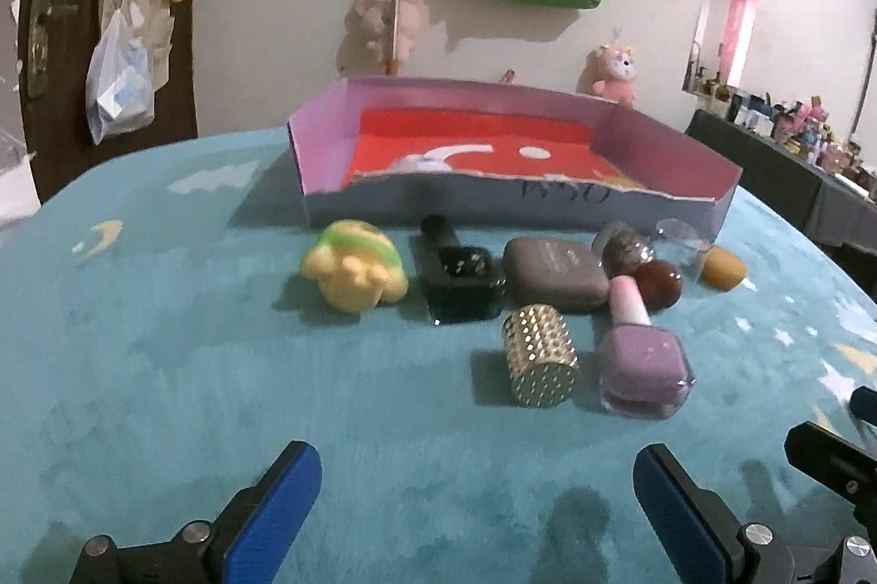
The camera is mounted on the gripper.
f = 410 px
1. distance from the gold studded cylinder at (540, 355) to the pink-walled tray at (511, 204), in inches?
5.1 inches
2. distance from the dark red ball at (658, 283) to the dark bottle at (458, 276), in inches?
4.1 inches
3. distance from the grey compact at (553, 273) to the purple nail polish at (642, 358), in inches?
2.4 inches
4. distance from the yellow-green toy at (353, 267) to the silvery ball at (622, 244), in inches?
5.6 inches
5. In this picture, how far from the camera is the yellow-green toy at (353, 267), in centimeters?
15.2 centimeters
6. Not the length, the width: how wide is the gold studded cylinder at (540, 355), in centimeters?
2.5 centimeters
